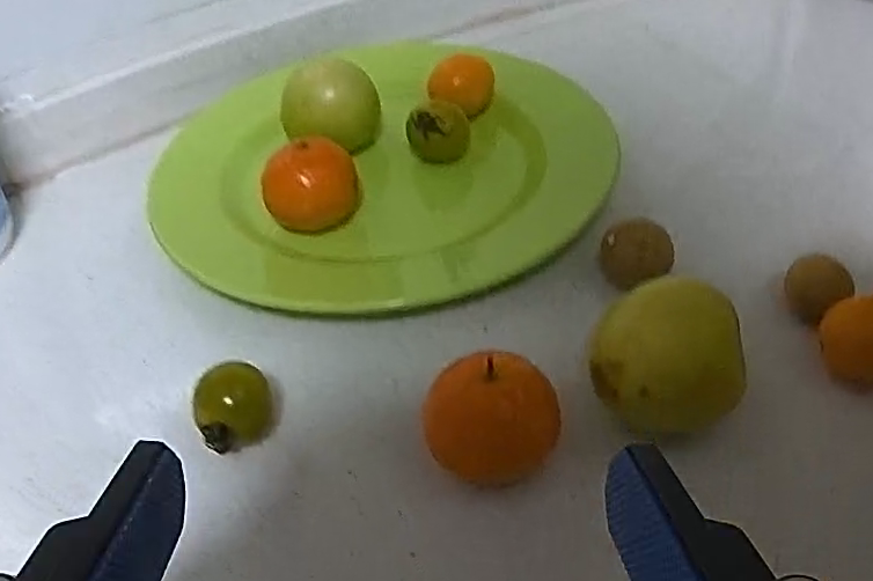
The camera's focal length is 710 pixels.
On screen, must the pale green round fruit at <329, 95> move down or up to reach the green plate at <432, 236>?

down

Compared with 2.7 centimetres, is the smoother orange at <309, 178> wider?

yes

